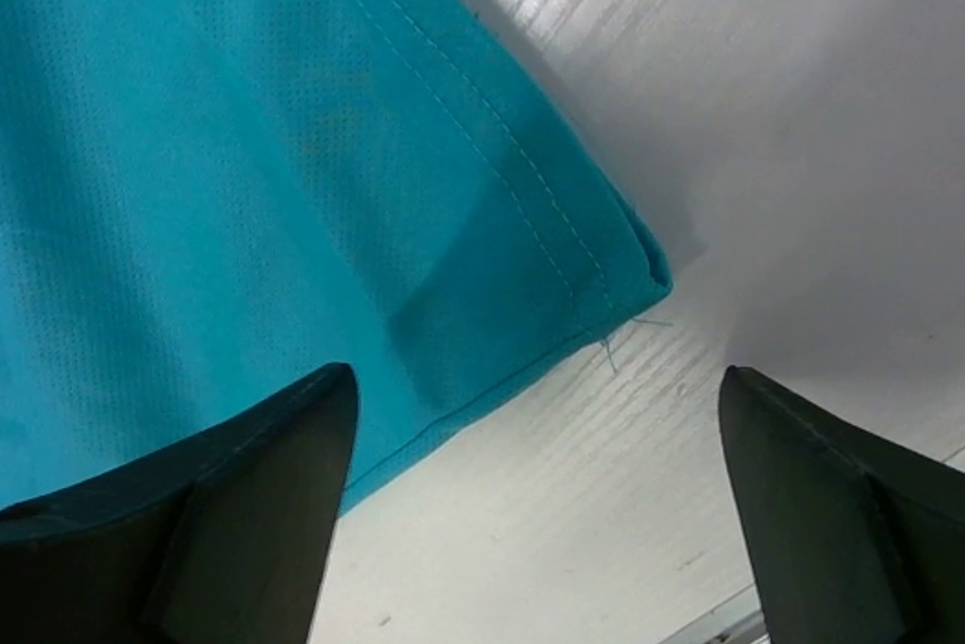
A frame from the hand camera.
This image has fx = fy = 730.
(1) Determine whether the gripper is lined up with the cloth near (255, 162) to a tolerance of 0.033 m.
Solution: no
(2) How far past the fingertips, in the pointing direction, is the cloth near (255, 162)? Answer in a sentence.
Solution: Along the gripper's pointing direction, the cloth near (255, 162) lies ahead of the fingertips by 0.038 m.
